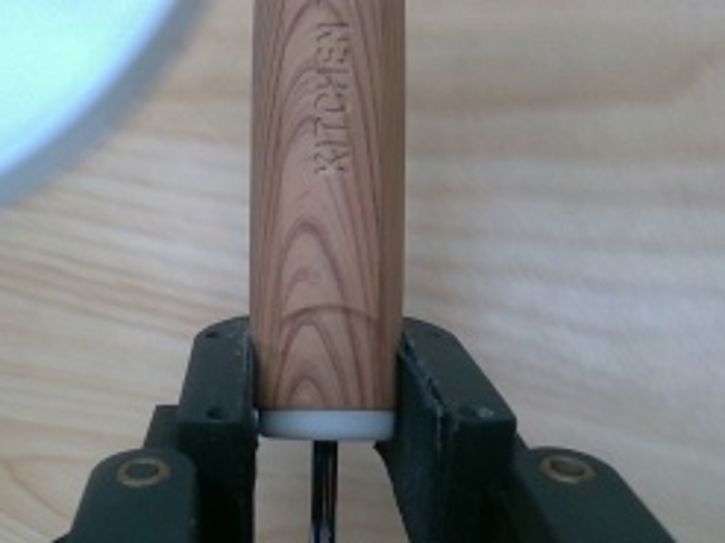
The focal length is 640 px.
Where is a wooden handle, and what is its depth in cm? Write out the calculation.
Position in the image: (330, 42)
Endpoints: (253, 205), (403, 205)
Span in the image = 403 - 253 = 150 px
True span ≈ 2.3 cm
Distance from the camera = focal length * true span / span in the image = 640 * 2.3 / 150 = 9.8 cm
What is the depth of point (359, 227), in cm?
9.4
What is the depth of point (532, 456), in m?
0.07
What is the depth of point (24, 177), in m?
0.19
